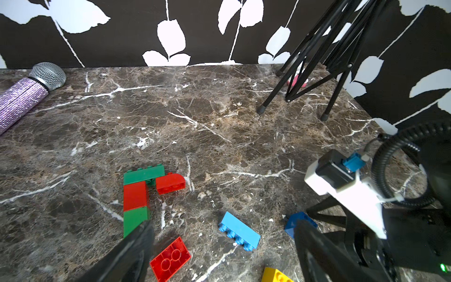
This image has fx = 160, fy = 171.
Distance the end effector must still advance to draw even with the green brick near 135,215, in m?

0.097 m

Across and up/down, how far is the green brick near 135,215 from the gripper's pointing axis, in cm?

left: 12.7 cm, down: 11.5 cm

